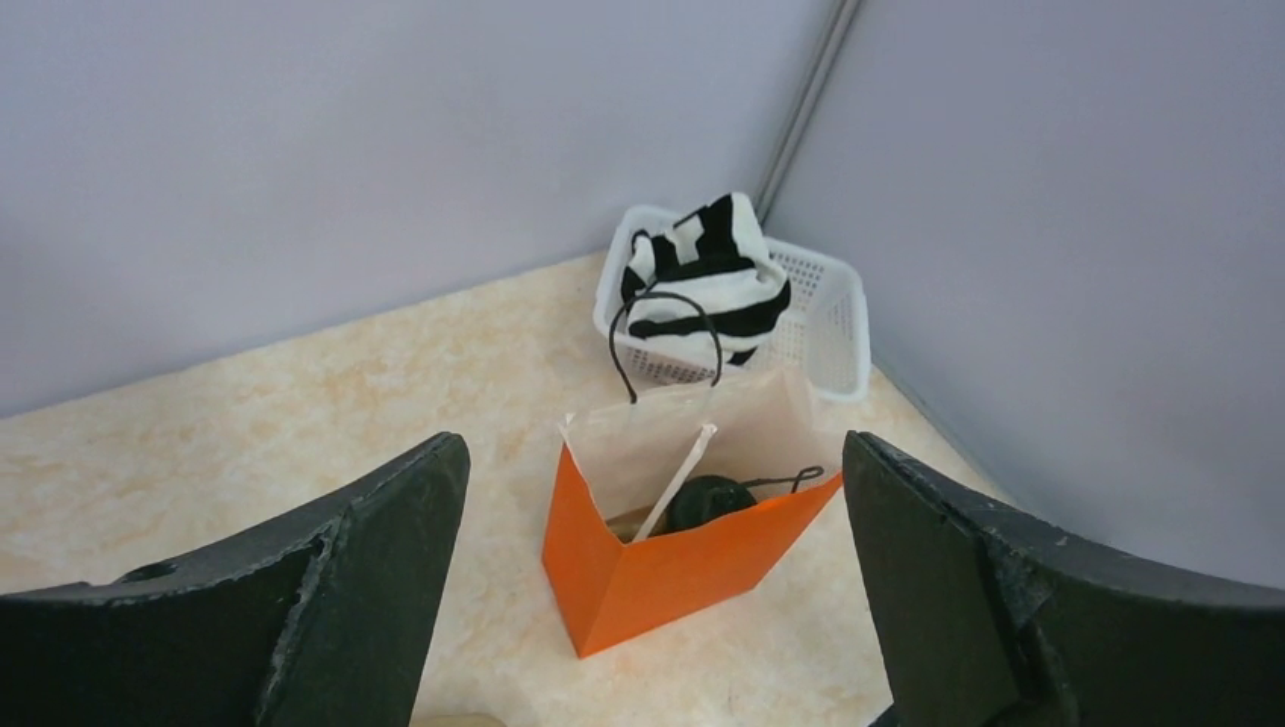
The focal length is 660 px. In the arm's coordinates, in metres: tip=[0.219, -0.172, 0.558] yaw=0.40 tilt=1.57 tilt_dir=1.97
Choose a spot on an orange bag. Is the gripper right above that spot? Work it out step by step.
Orange bag: at (667, 561)
Where the gripper would land: below the image
Gap right in the image ~ 0.079 m
Gap up in the image ~ 0.122 m
Image right, in the arm's axes = (cos(yaw), sin(yaw)) = (cos(0.40), sin(0.40)) = (0.921, 0.389)
Image up, in the arm's axes = (-sin(yaw), cos(yaw)) = (-0.389, 0.921)
Move = gap right * image right + gap up * image up = 0.079 * (0.921, 0.389) + 0.122 * (-0.389, 0.921) = (0.025, 0.143) m
New position = tip + move = (0.219, -0.172) + (0.025, 0.143) = (0.244, -0.029) m
Length of the move = sqrt(0.025**2 + 0.143**2) = 0.145 m
Lined up (within 0.02 m)? 0.145 >= 0.02, so no
